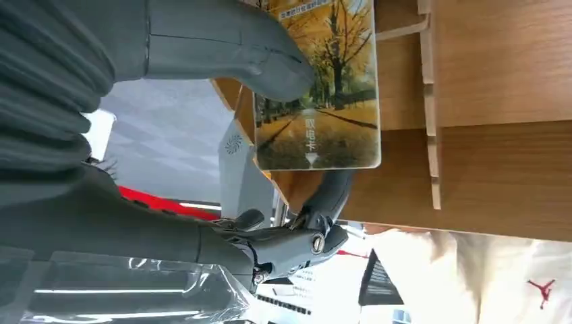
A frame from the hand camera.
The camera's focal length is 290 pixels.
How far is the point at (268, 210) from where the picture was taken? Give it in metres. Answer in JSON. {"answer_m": 1.22}
